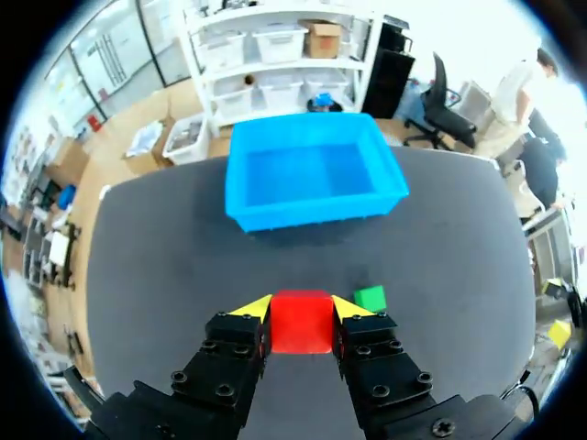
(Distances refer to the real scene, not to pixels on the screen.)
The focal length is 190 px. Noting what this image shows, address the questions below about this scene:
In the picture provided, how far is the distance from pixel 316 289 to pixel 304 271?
0.028 metres

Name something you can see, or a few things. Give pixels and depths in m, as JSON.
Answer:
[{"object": "cube", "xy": [300, 327], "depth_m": 0.092}]

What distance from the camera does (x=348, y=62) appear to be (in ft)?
2.895

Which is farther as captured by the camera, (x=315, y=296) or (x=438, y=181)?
(x=438, y=181)

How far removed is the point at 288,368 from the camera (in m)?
0.200

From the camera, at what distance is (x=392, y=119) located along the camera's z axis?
149.2 centimetres

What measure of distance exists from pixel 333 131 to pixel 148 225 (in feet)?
1.213

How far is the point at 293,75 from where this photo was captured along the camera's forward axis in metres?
1.116

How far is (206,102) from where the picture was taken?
40.68 inches

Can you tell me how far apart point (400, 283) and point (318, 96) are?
4.132 ft

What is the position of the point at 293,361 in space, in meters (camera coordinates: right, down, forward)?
(-0.011, 0.177, 0.204)

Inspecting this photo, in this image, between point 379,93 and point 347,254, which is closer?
point 347,254

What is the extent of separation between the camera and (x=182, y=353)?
19.1 centimetres

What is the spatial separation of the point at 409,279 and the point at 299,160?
0.262m

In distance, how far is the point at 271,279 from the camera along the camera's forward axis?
0.247m

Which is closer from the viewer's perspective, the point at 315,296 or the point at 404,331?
the point at 315,296

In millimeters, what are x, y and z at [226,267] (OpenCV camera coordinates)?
(-105, 59, 250)

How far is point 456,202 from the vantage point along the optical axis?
308mm
